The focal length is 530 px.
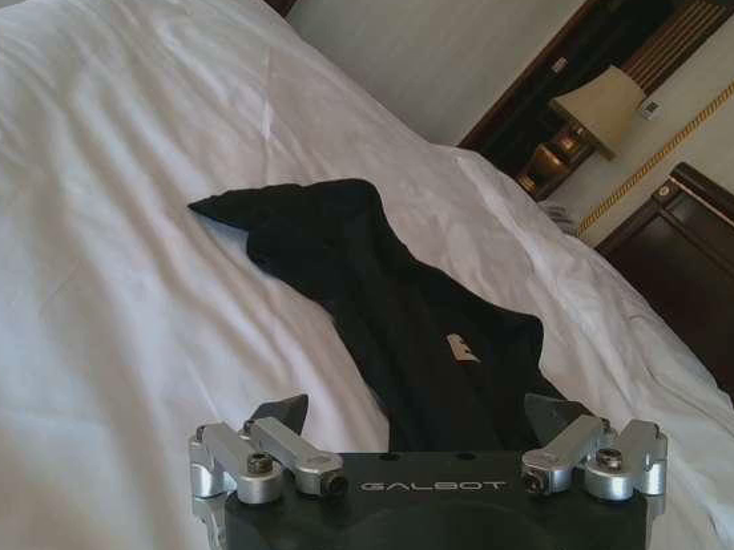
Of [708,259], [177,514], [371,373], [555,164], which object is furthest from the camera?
[555,164]

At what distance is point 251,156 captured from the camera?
629 millimetres

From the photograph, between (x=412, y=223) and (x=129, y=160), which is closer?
(x=129, y=160)

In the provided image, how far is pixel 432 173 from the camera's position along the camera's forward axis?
4.209 ft

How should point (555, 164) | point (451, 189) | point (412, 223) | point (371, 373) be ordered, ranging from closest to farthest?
point (371, 373) → point (412, 223) → point (451, 189) → point (555, 164)

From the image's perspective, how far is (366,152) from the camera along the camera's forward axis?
1.021 meters

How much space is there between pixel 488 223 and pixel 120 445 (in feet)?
3.715

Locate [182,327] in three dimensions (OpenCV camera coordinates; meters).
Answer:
(-0.123, 0.035, 0.355)

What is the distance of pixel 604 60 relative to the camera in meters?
3.441

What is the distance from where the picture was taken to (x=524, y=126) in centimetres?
373.9

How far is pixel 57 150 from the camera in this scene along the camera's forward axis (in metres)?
0.416

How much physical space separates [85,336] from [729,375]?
6.719 ft

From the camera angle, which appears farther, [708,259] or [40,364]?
[708,259]

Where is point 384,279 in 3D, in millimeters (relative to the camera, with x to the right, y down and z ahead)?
(21, 5, 582)

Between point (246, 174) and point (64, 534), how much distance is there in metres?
0.420

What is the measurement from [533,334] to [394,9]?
3.090m

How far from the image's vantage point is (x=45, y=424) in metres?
0.255

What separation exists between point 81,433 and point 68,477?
2.4 centimetres

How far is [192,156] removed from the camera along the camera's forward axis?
547 millimetres

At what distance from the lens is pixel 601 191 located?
8.530 ft

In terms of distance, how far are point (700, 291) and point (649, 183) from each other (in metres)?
0.668

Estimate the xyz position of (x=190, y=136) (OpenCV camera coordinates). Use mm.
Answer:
(-191, -151, 581)

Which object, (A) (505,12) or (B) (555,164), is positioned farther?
(A) (505,12)
